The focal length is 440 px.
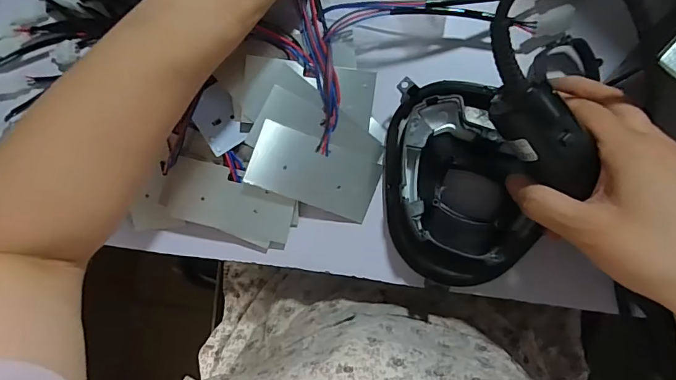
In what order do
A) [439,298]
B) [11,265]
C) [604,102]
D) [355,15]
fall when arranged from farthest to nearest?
[439,298]
[355,15]
[604,102]
[11,265]

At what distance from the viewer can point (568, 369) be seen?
459 mm

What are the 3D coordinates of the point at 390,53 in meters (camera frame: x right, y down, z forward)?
(0.042, -0.108, 0.347)

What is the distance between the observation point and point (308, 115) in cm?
33.3

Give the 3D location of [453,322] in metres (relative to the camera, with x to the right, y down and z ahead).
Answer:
(0.094, 0.109, 0.360)

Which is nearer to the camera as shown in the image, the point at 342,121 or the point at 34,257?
the point at 34,257

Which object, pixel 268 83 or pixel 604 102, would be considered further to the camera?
pixel 268 83

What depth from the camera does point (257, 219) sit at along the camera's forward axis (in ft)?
1.158

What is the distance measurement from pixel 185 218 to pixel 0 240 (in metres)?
0.135

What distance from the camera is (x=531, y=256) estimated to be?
33.0 centimetres

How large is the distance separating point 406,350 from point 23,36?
0.410 metres

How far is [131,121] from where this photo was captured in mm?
267

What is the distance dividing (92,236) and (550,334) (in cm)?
45.0

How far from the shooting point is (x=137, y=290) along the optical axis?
104.8 cm

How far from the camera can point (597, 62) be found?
309 mm

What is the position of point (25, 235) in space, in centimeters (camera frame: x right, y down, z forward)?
(-17.7, 2.6, 24.9)

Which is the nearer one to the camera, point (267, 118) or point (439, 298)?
point (267, 118)

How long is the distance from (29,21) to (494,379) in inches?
18.23

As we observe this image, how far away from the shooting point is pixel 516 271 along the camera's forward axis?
1.096ft

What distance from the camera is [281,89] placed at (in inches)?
13.03

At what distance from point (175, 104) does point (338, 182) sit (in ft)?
0.426

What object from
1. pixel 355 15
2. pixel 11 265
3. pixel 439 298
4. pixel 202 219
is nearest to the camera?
pixel 11 265

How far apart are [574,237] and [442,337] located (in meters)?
0.134
